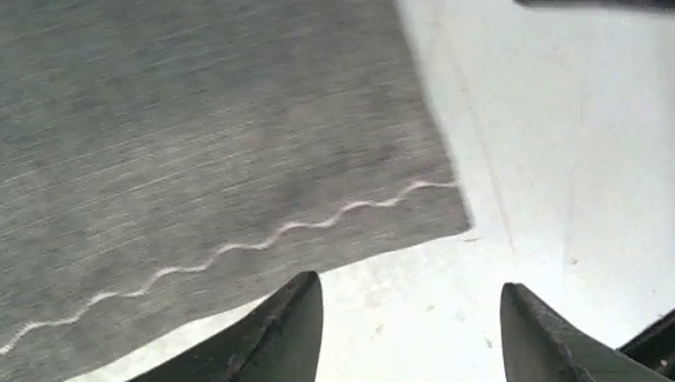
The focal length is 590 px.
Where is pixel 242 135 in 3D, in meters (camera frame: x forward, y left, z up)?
(0.217, 0.033, 0.019)

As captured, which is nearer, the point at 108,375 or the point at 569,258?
the point at 108,375

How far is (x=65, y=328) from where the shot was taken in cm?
21.1

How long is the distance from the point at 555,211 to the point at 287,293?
0.18m

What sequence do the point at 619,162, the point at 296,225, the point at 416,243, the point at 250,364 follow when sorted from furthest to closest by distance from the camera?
1. the point at 619,162
2. the point at 416,243
3. the point at 296,225
4. the point at 250,364

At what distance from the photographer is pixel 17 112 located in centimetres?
19.5

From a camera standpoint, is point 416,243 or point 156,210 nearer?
point 156,210

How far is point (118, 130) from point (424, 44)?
0.373 feet

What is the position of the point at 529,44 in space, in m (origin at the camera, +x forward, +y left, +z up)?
(0.244, -0.081, 0.061)

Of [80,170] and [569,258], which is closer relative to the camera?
[80,170]

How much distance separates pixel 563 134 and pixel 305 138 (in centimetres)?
12.1

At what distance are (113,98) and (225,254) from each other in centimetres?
6.4

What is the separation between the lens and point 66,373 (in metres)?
0.22

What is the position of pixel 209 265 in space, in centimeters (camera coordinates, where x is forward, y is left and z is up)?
(22.0, 4.5, -2.7)

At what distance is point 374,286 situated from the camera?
10.01 inches

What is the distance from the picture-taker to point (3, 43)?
0.19m

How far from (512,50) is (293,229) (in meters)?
0.12

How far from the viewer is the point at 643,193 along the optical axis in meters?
0.29

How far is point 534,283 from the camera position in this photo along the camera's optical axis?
282 mm

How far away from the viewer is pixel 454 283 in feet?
0.88

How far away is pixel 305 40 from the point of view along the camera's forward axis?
21.6cm

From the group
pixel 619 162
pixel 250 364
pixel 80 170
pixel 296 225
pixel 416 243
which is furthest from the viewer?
pixel 619 162

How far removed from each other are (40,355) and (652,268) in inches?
11.37
